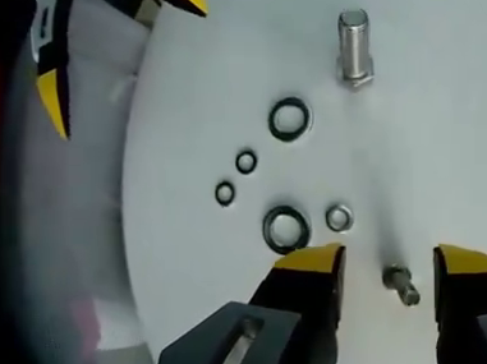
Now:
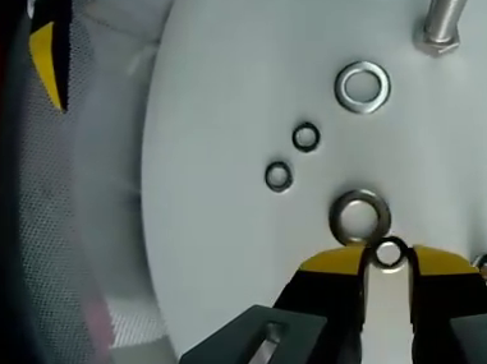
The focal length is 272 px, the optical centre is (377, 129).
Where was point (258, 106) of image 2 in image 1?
[211, 136]
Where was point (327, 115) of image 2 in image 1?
[263, 144]
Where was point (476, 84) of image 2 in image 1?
[391, 112]
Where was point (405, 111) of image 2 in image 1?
[326, 139]
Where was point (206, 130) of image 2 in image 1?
[171, 156]
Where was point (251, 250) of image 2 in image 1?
[205, 255]
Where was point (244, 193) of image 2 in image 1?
[200, 208]
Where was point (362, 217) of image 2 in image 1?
[287, 229]
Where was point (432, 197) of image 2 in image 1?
[348, 211]
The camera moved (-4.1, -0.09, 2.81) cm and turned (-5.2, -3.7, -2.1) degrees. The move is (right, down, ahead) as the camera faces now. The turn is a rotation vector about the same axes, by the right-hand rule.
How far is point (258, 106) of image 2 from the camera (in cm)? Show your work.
Same point in image 1: (211, 136)
Lens distortion: too large to triangulate
Depth ≈ 16.5 cm
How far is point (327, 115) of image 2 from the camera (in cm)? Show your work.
Same point in image 1: (263, 144)
Lens distortion: too large to triangulate
Depth ≈ 16.3 cm
